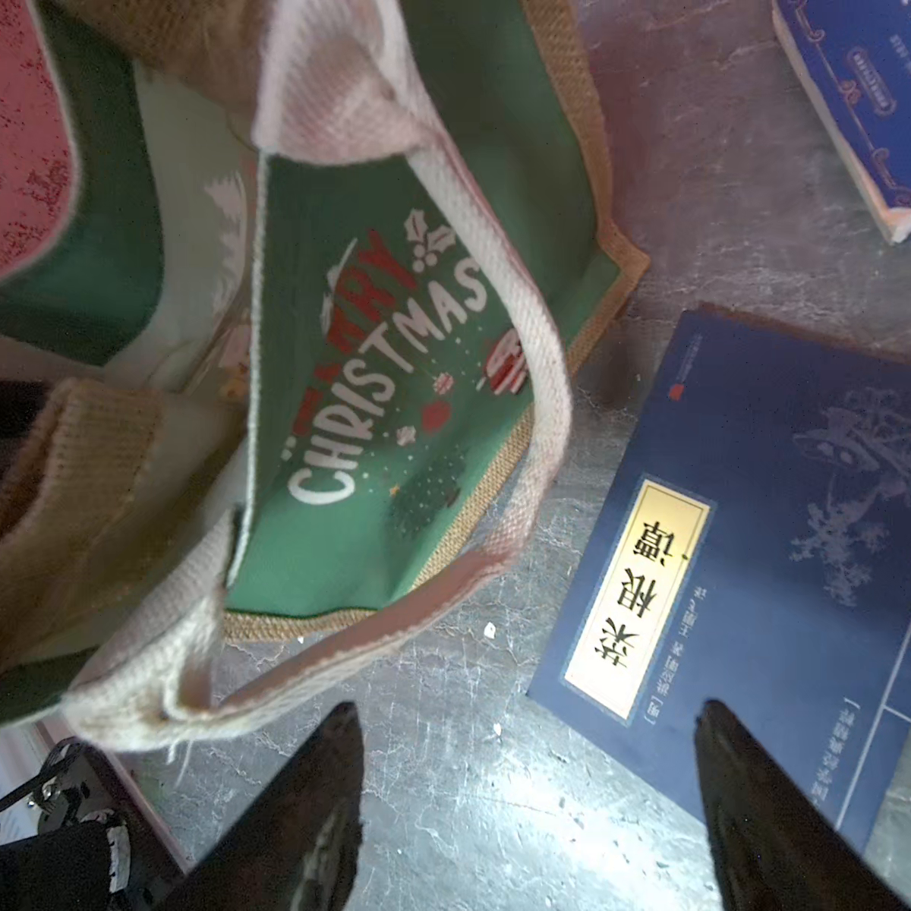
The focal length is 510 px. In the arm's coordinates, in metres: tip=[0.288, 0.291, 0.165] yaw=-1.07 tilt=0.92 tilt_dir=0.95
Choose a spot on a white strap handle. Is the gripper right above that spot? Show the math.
White strap handle: at (344, 105)
Where the gripper would land: (695, 682)
Error right in the picture ≈ -0.007 m
Error up in the picture ≈ 0.097 m
Picture right, in the arm's axes = (cos(yaw), sin(yaw)) = (cos(-1.07), sin(-1.07)) = (0.480, -0.877)
Picture up, in the arm's axes = (-sin(yaw), cos(yaw)) = (0.877, 0.480)
Move = error right × picture right + error up × picture up = -0.007 × (0.480, -0.877) + 0.097 × (0.877, 0.480) = (0.082, 0.053) m
New position = tip + move = (0.288, 0.291) + (0.082, 0.053) = (0.370, 0.344) m
Distance to move = √(0.082² + 0.053²) = 0.098 m
Lined up (within 0.02 m)? 0.098 ≥ 0.02, so no
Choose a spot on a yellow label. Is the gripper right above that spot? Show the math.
Yellow label: at (658, 542)
Where the gripper would land: (695, 682)
Error right in the picture ≈ -0.011 m
Error up in the picture ≈ 0.056 m
Picture right, in the arm's axes = (cos(yaw), sin(yaw)) = (cos(-1.07), sin(-1.07)) = (0.480, -0.877)
Picture up, in the arm's axes = (-sin(yaw), cos(yaw)) = (0.877, 0.480)
Move = error right × picture right + error up × picture up = -0.011 × (0.480, -0.877) + 0.056 × (0.877, 0.480) = (0.044, 0.037) m
New position = tip + move = (0.288, 0.291) + (0.044, 0.037) = (0.332, 0.328) m
Distance to move = √(0.044² + 0.037²) = 0.057 m
Lined up (within 0.02 m)? 0.057 ≥ 0.02, so no
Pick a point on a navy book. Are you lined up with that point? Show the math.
Navy book: at (769, 577)
Where the gripper would land: (695, 682)
Error right in the picture ≈ 0.033 m
Error up in the picture ≈ 0.040 m
Picture right, in the arm's axes = (cos(yaw), sin(yaw)) = (cos(-1.07), sin(-1.07)) = (0.480, -0.877)
Picture up, in the arm's axes = (-sin(yaw), cos(yaw)) = (0.877, 0.480)
Move = error right × picture right + error up × picture up = 0.033 × (0.480, -0.877) + 0.040 × (0.877, 0.480) = (0.051, -0.010) m
New position = tip + move = (0.288, 0.291) + (0.051, -0.010) = (0.339, 0.281) m
Distance to move = √(0.051² + (-0.010)²) = 0.052 m
Lined up (within 0.02 m)? 0.052 ≥ 0.02, so no
